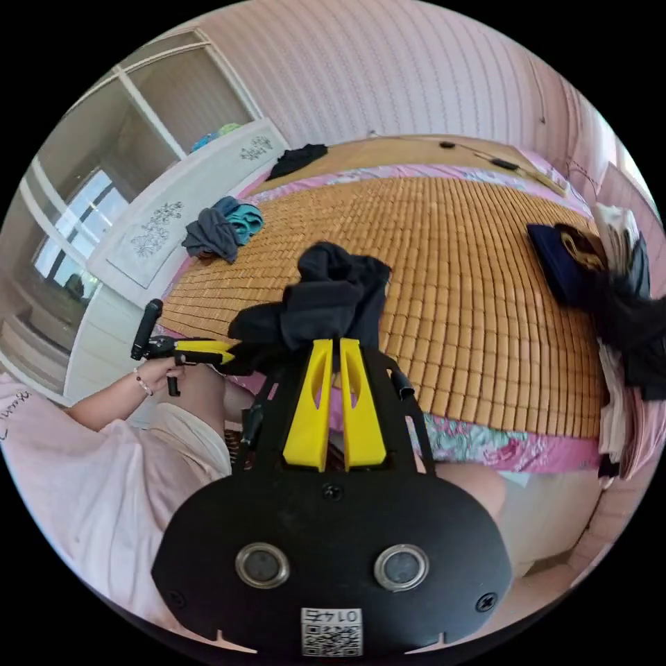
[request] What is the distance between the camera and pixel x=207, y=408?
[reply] Approximately 15.7 in
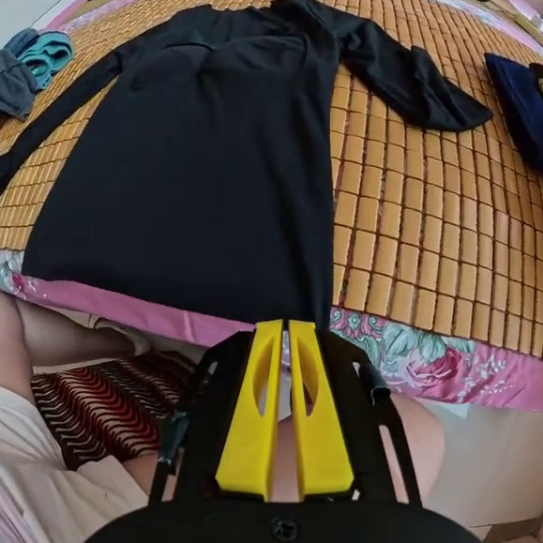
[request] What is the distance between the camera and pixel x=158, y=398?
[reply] Approximately 16.3 in
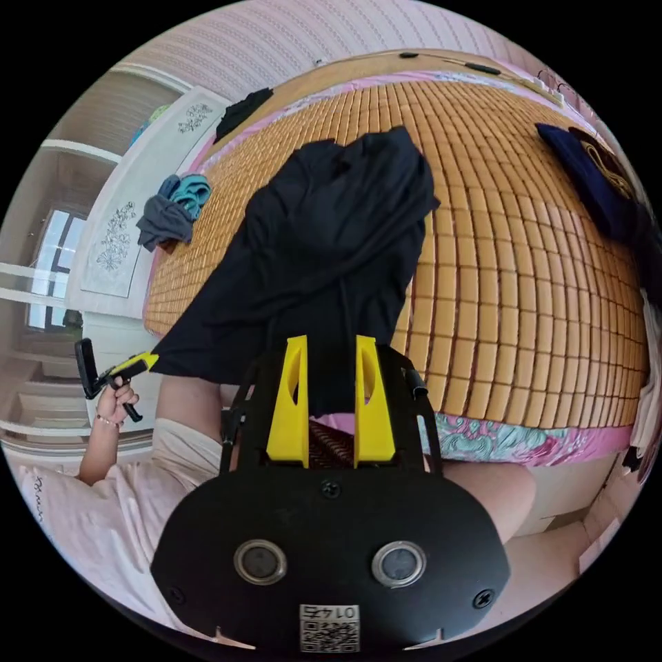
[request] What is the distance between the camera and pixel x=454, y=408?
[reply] Approximately 6.7 in
